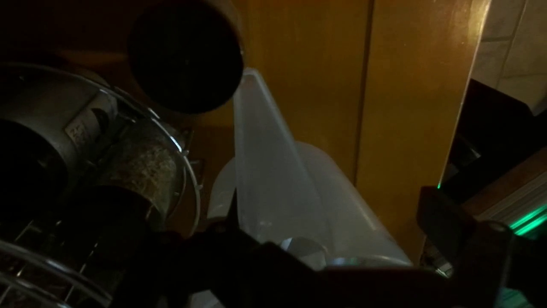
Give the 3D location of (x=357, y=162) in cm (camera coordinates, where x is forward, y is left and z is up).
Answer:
(26.1, -6.8, -0.6)

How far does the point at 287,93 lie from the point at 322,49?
0.037 meters

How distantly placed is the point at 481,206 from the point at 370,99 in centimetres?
31.5

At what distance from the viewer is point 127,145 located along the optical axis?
0.597 ft

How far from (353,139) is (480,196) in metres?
0.309

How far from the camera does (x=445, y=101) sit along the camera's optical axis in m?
0.241

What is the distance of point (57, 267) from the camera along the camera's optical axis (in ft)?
0.328

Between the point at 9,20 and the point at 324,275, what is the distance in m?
0.223

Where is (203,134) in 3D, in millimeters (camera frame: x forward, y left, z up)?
(232, 54, 16)

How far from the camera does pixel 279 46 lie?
20.6 centimetres

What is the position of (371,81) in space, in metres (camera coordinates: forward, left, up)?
(0.225, -0.068, 0.053)

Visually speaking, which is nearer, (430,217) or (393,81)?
(430,217)

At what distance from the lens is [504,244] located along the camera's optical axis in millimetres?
101

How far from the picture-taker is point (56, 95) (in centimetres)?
15.8

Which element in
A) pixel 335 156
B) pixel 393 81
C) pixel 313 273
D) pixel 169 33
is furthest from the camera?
pixel 335 156

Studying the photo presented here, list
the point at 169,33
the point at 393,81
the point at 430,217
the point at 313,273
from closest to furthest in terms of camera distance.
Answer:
the point at 313,273
the point at 169,33
the point at 430,217
the point at 393,81

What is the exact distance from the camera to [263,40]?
0.203 meters

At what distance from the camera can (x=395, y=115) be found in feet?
0.795

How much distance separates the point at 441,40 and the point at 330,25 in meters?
0.080

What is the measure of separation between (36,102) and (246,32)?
0.119 m

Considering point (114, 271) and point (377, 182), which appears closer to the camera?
point (114, 271)

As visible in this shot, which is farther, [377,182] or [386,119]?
[377,182]

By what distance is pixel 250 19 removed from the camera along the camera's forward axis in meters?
0.196
